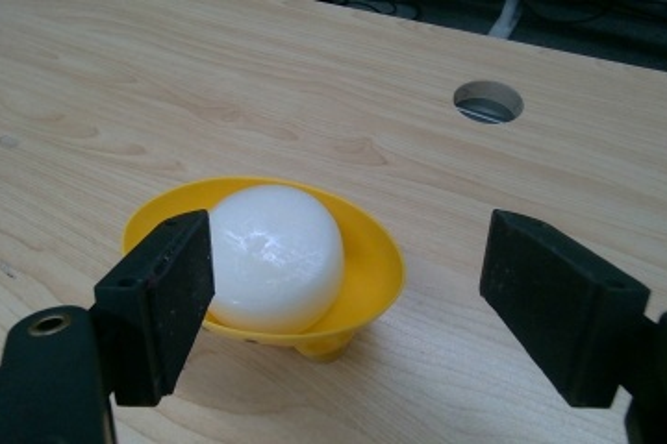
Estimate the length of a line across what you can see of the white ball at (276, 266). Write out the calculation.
Real size ~ 6.5 cm
Endpoints: (275, 185), (278, 331)
Size in pixels = sqrt((278 - 275)**2 + (331 - 185)**2) = 146 px
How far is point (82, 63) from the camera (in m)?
0.369
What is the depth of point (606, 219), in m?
0.235
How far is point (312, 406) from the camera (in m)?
0.187
